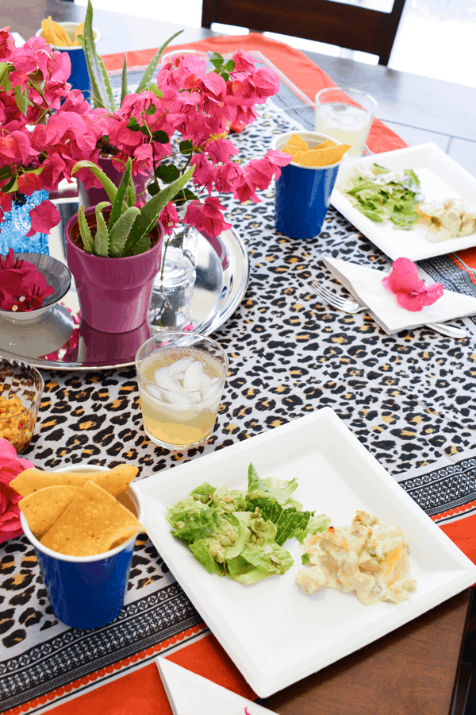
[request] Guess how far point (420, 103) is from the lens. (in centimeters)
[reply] Roughly 149 centimeters.
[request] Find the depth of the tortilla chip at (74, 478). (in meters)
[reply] Roughly 0.73 meters.
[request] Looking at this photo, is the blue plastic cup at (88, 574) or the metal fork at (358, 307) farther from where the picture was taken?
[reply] The metal fork.
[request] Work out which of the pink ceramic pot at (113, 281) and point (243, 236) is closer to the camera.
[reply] The pink ceramic pot at (113, 281).
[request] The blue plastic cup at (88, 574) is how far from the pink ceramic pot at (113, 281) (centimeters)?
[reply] Roughly 30 centimeters.
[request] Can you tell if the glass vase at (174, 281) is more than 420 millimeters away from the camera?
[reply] Yes.
